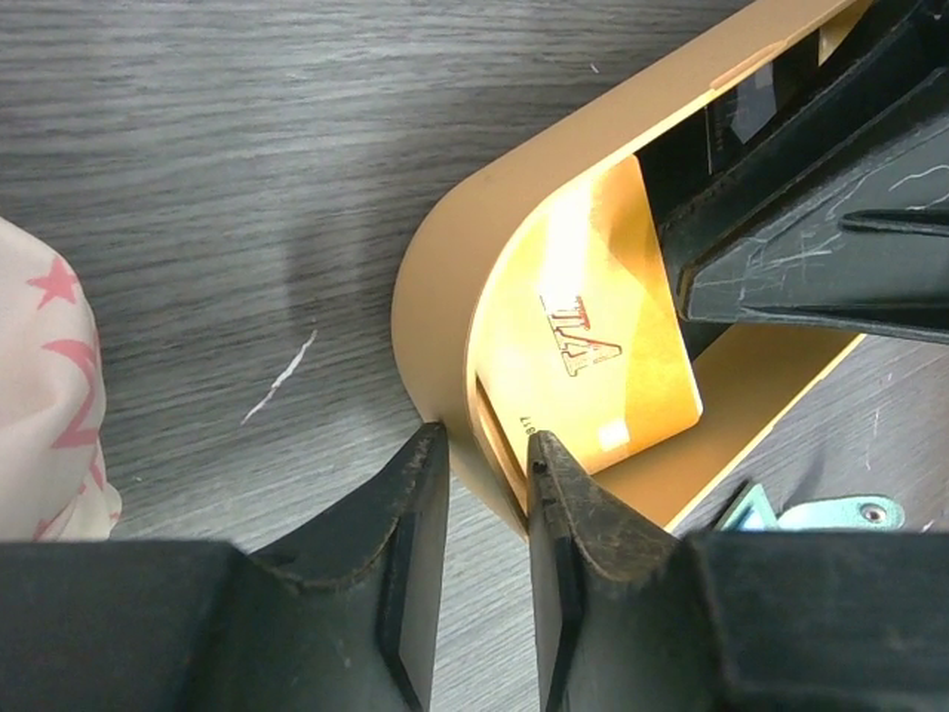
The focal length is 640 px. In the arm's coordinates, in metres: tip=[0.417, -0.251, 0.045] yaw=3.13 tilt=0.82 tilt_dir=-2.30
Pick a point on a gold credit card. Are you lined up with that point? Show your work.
Gold credit card: pixel (593, 349)
Where the gripper would land if it went straight down: (428, 405)
Gap right in the image ≈ 0.034 m
Gap up in the image ≈ 0.015 m
Image right, in the arm's axes = (cos(yaw), sin(yaw)) = (cos(3.13), sin(3.13)) = (-1.000, 0.012)
Image up, in the arm's axes = (-sin(yaw), cos(yaw)) = (-0.012, -1.000)
Move = gap right × image right + gap up × image up = 0.034 × (-1.000, 0.012) + 0.015 × (-0.012, -1.000) = (-0.034, -0.015) m
Target = tip + move = (0.417, -0.251) + (-0.034, -0.015) = (0.383, -0.266) m
Length of the move = √((-0.034)² + (-0.015)²) = 0.037 m
Lined up (within 0.02 m)? 0.037 ≥ 0.02, so no
